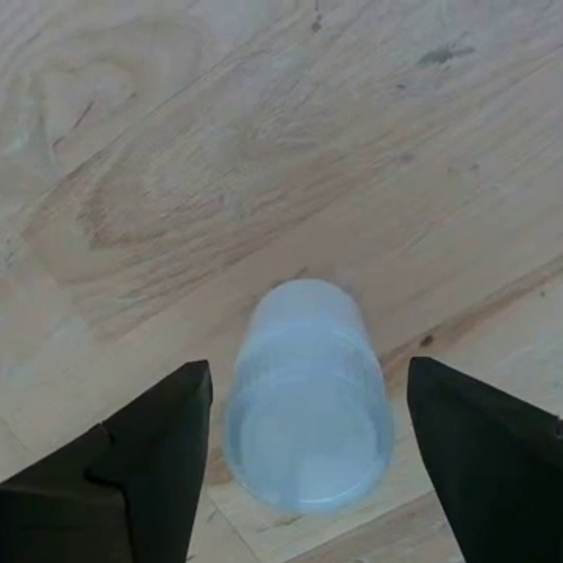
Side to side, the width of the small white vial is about thirty-two millimetres.
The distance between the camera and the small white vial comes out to ninety-eight millimetres.
